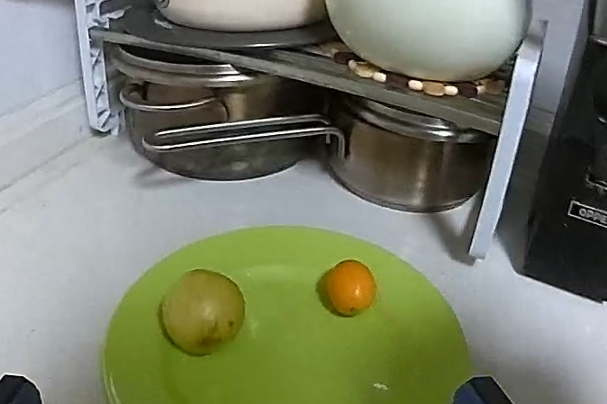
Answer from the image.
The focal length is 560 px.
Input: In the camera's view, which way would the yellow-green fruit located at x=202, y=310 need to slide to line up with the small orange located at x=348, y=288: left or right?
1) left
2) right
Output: 2
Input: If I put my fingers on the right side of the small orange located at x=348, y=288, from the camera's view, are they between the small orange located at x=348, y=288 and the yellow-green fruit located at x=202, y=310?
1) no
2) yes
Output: 1
